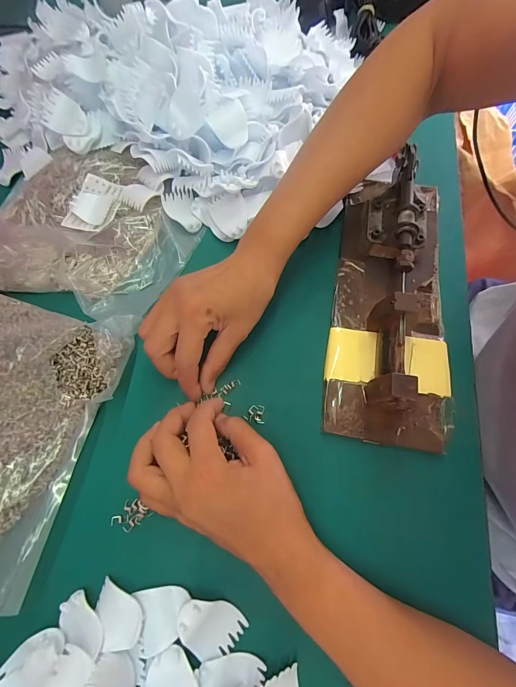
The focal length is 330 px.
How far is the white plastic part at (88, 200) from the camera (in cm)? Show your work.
Edges: (103, 178), (82, 231)
Physical span: about 6.2 cm
Span in pixels = sqrt((103 - 82)^2 + (231 - 178)^2) = 57 px
Distance = focal length * physical span / span in pixels = 330 * 6.2 / 57 = 35.9 cm
